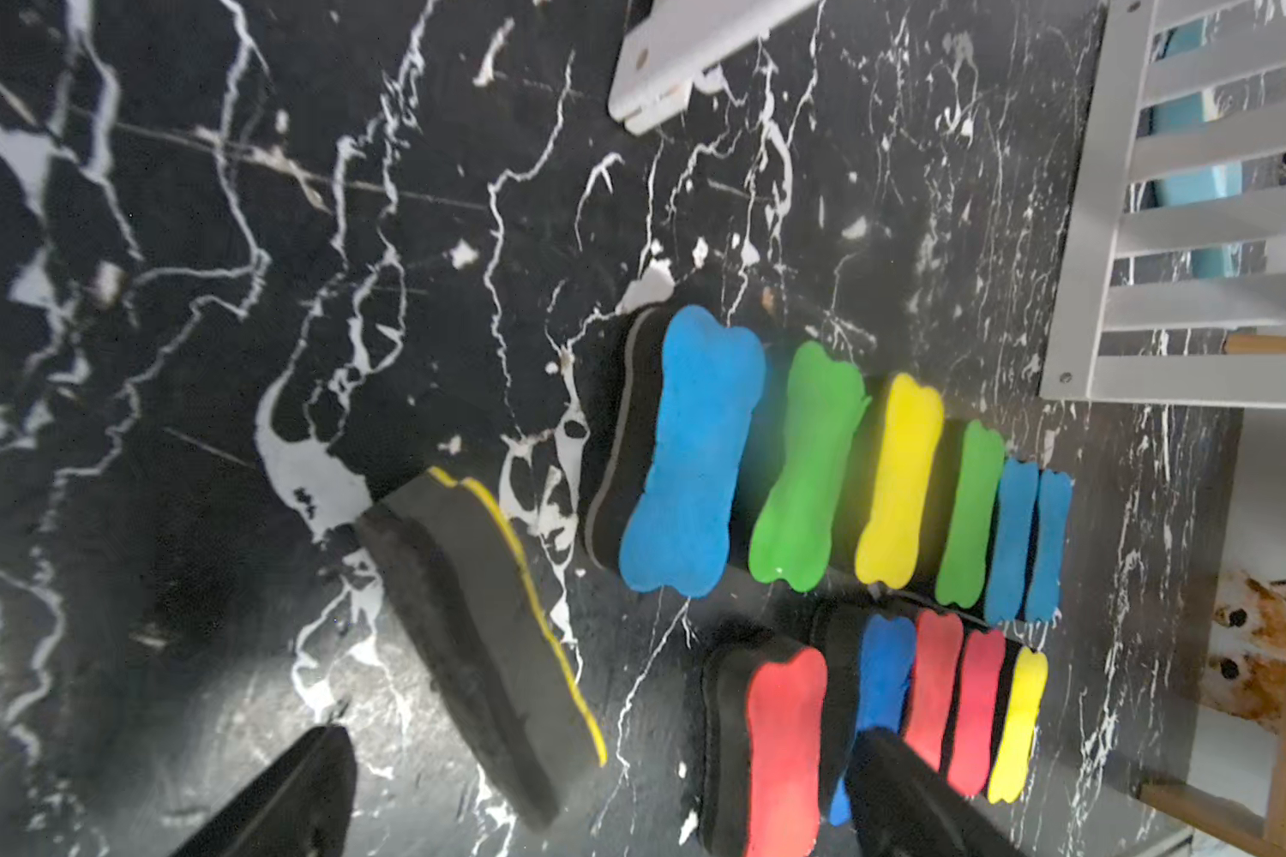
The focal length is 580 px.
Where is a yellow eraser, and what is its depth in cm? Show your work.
Pixel: (888, 546)
Endpoints: (881, 581), (919, 385)
Size in pixels = sqrt((919 - 881)**2 + (581 - 385)**2) = 200 px
Actual size ~ 6.9 cm
Depth = focal length * actual size / size in pixels = 580 * 6.9 / 200 = 20.0 cm
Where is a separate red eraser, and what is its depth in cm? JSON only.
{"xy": [985, 646], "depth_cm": 25.3}
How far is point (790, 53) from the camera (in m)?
0.187
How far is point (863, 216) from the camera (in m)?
0.214
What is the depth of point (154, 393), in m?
0.106
